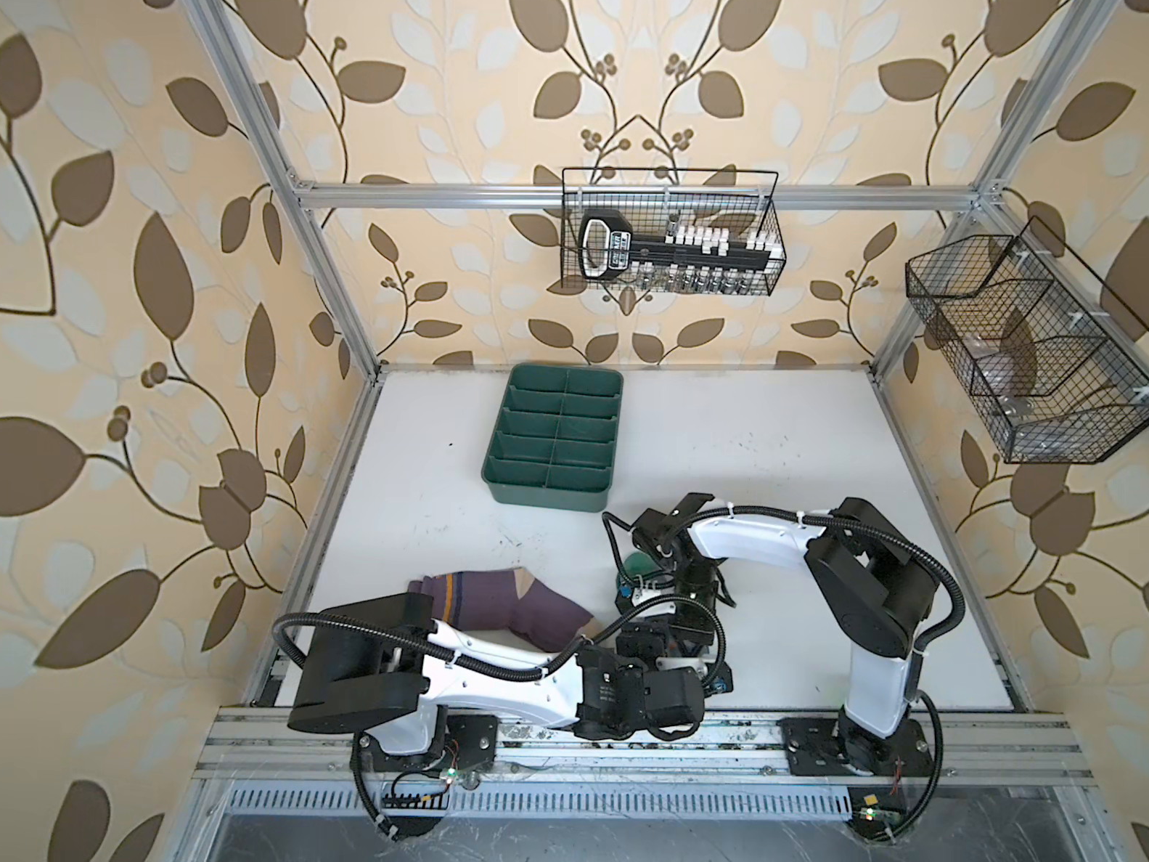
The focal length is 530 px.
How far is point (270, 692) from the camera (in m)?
0.814
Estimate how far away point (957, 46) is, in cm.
77.5
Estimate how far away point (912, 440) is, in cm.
115.5
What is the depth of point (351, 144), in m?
0.888
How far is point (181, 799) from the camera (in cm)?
71.7
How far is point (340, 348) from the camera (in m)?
1.145
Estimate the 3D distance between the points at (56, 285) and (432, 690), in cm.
56.3
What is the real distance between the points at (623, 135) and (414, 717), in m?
0.855
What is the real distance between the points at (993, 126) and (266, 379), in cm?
125.8
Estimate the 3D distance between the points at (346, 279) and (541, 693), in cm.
92.2
